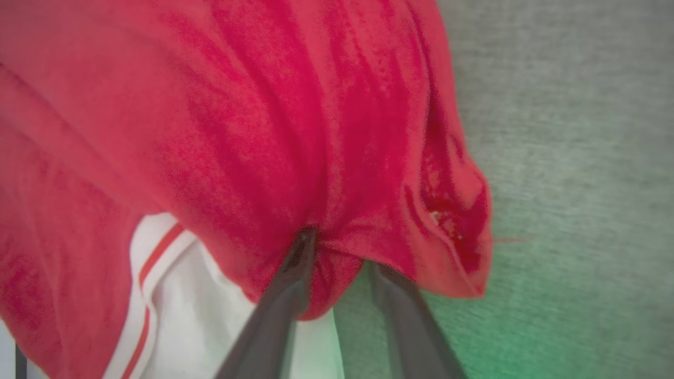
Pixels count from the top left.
What's the depth of the surface at (629, 180) in this frame (cm)? Answer: 6.5
Between the surface at (626, 103) and the surface at (629, 180), how far is it (cm)? Answer: 2.0
If I'm looking through this camera, how far away is the surface at (626, 103) (cm)? Answer: 6.3
